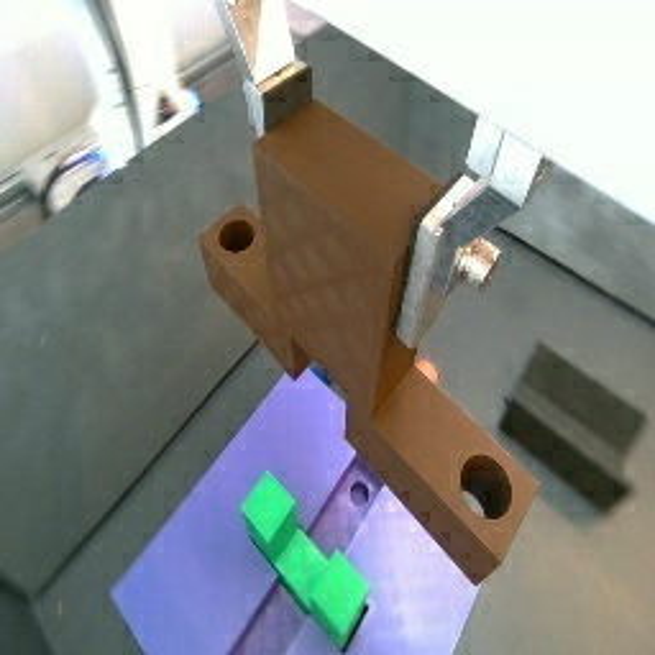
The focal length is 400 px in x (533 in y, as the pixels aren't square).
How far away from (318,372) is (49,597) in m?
0.31

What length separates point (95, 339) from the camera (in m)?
0.39

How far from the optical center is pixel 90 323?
391mm

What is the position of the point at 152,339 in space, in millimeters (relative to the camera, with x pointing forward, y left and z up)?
(426, 179, -7)

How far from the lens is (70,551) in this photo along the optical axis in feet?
1.26

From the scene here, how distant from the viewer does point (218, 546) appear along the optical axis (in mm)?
340

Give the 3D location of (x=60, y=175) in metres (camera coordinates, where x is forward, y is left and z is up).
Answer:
(0.623, 0.408, 0.183)

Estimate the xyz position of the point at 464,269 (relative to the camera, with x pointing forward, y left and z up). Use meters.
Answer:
(0.112, -0.041, 0.013)

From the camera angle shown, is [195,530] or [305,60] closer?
[195,530]

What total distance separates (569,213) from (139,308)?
0.56 meters

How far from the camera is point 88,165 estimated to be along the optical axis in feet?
2.08

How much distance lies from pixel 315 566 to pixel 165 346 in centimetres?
23.8

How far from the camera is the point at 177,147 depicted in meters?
0.45

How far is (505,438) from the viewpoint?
1.448ft

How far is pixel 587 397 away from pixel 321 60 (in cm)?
46.5

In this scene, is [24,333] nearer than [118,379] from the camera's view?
Yes

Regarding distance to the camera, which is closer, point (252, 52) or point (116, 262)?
point (252, 52)

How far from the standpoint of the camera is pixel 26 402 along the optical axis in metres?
0.36

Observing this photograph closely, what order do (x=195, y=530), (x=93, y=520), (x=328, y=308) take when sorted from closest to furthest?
(x=328, y=308) → (x=195, y=530) → (x=93, y=520)

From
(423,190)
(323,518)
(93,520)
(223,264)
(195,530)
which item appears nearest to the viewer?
(423,190)

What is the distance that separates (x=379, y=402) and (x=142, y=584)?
0.27 meters

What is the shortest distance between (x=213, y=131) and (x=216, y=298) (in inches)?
5.78

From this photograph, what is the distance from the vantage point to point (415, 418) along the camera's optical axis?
6.89 inches
